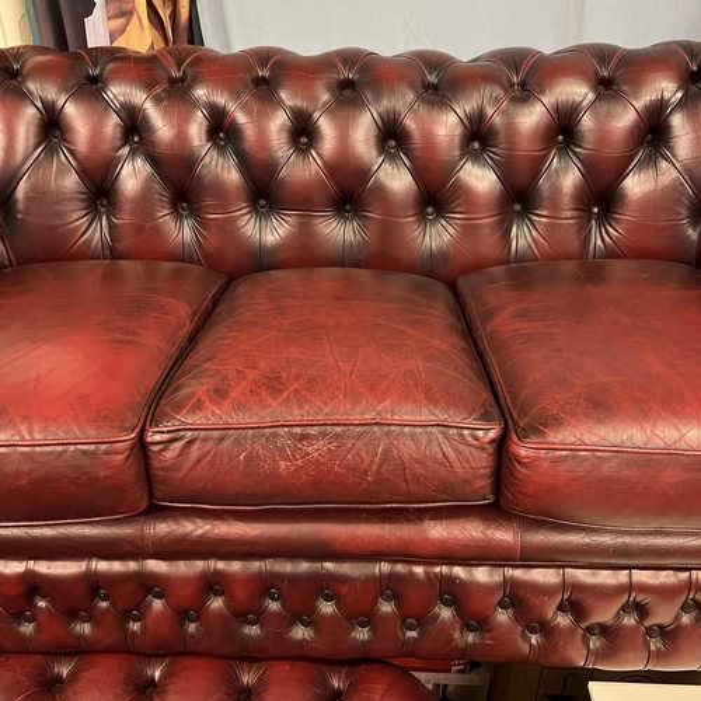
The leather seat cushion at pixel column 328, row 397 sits 154.1 cm from the camera.
